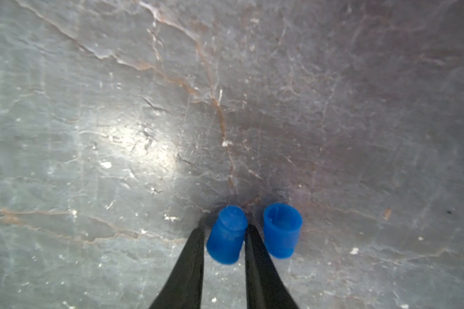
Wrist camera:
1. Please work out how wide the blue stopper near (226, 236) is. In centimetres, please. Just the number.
1.5
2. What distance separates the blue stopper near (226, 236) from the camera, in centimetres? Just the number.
8.5
